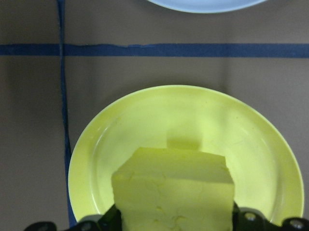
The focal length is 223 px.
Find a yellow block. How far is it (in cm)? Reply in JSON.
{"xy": [174, 193], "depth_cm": 11.7}
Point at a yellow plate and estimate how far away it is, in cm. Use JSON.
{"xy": [260, 145], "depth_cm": 17.7}
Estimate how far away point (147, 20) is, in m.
0.177
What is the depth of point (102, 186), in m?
0.210
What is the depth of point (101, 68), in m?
0.191
